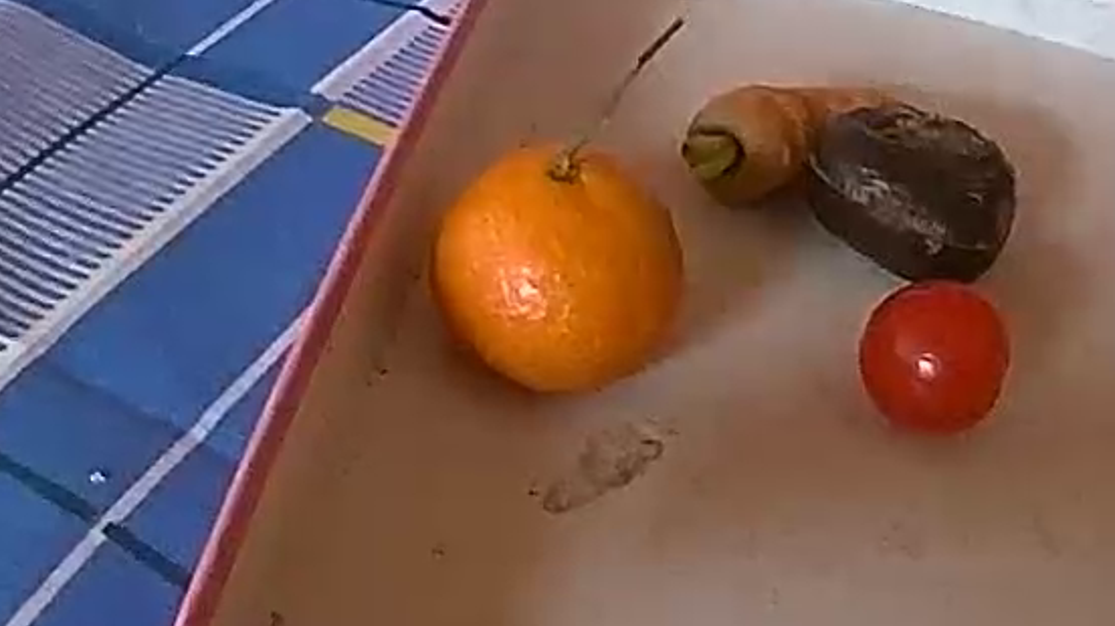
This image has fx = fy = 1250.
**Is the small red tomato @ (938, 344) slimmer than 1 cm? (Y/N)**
N

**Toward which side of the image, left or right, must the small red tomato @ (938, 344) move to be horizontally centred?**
left

